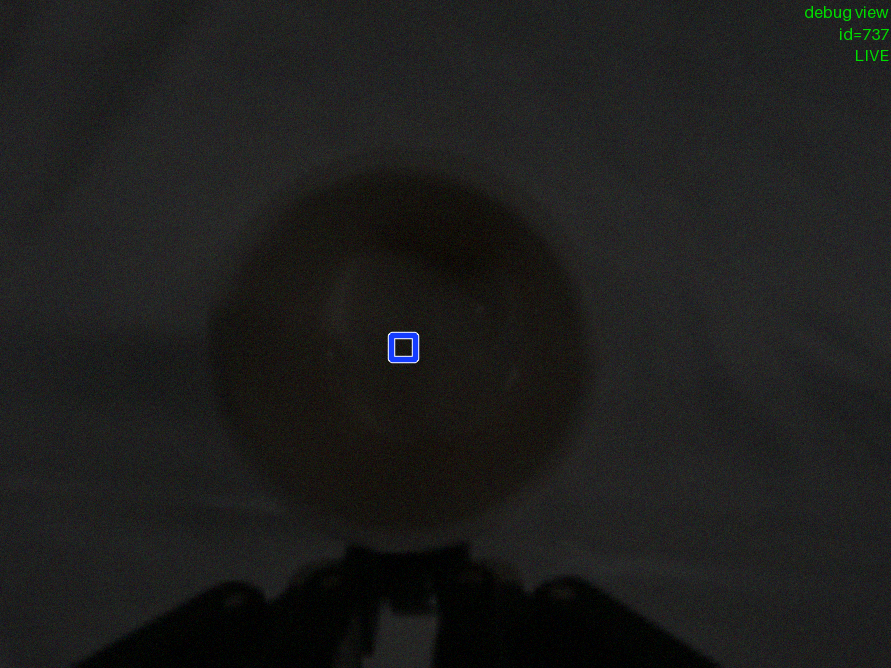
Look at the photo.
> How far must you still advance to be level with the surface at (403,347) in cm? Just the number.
4.2
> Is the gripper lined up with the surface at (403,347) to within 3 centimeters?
No
